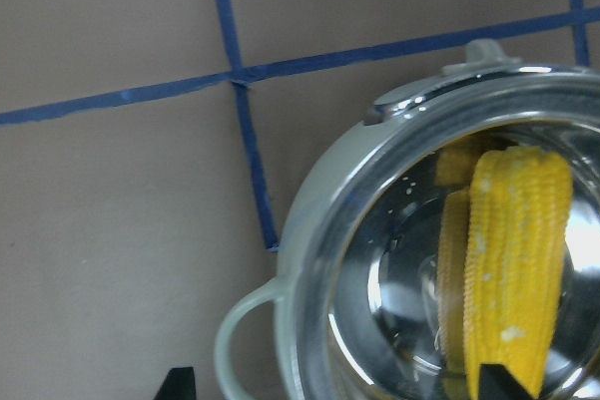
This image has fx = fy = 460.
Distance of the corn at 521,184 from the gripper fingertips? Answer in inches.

6.6 inches

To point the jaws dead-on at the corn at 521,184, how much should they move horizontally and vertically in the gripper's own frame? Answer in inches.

4.5 inches to the right and 2.4 inches up

